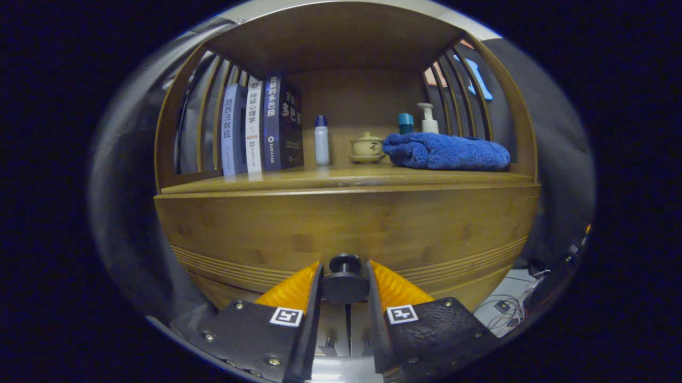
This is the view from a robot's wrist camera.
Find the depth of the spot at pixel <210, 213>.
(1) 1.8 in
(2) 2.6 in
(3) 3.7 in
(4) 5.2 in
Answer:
4
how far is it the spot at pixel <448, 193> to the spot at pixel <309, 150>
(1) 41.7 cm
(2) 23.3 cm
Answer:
1
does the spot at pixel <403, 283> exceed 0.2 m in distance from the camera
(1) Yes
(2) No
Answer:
2
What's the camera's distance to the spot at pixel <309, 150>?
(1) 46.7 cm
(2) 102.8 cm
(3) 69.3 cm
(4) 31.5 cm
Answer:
1
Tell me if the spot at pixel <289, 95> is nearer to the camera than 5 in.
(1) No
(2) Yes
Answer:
1
